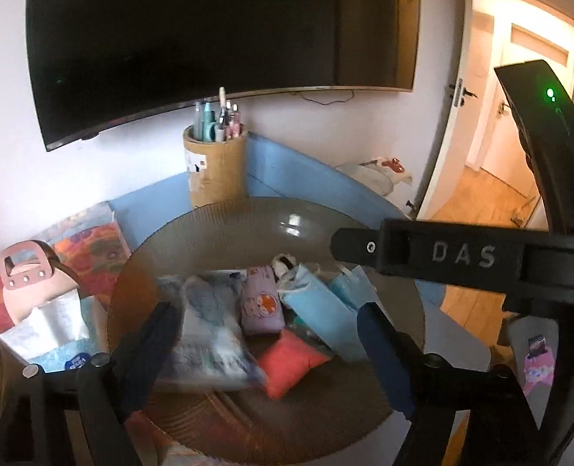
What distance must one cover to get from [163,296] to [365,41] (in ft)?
2.107

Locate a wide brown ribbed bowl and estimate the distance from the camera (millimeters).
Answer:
(224, 221), 303 millimeters

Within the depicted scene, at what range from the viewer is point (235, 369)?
18.5 cm

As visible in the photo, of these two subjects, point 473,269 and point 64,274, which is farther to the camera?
point 64,274

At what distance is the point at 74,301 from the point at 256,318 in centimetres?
18.0

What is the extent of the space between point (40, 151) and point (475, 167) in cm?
373.8

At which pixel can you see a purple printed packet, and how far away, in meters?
(262,304), 0.266 meters

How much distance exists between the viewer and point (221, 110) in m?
0.349

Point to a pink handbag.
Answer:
(27, 273)

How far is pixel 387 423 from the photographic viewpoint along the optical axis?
0.632 ft

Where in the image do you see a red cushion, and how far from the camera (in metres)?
[290, 361], 0.211 metres

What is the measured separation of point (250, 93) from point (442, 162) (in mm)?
1624

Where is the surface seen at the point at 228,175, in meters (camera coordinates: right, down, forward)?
(-0.082, -0.082, 0.370)

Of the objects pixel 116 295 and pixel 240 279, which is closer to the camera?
pixel 116 295

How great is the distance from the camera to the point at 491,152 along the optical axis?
2.548 meters

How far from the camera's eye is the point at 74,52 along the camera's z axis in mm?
182

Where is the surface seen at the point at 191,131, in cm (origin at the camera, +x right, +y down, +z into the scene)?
(-14.1, -15.3, 36.5)

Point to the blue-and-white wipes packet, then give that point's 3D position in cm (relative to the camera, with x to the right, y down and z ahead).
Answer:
(207,335), at (-6.2, 8.1, 19.7)

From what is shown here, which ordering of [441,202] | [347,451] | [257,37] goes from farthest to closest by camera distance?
[441,202] > [257,37] > [347,451]

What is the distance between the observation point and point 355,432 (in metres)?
0.151

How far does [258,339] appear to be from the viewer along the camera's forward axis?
0.808 feet

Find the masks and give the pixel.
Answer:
[321, 317]

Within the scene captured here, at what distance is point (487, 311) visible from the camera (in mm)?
1218
